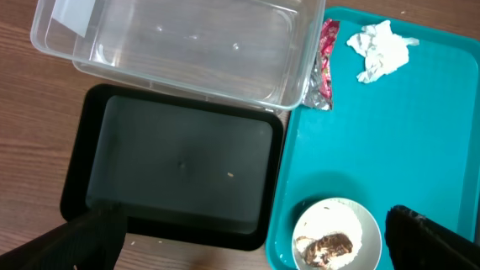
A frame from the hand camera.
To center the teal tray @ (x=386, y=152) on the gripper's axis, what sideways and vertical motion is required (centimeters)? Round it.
Go 20 centimeters to the right and 16 centimeters down.
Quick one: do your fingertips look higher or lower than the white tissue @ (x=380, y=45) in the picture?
The fingertips are lower in the picture.
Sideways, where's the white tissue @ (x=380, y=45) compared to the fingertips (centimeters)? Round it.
My estimate is 18 centimeters to the right.
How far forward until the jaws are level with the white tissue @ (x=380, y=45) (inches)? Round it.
13 inches ahead.
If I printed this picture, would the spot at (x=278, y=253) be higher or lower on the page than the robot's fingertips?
The spot at (x=278, y=253) is lower in the picture.
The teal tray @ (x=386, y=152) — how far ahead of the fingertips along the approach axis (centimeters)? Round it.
I'd say 28 centimeters.
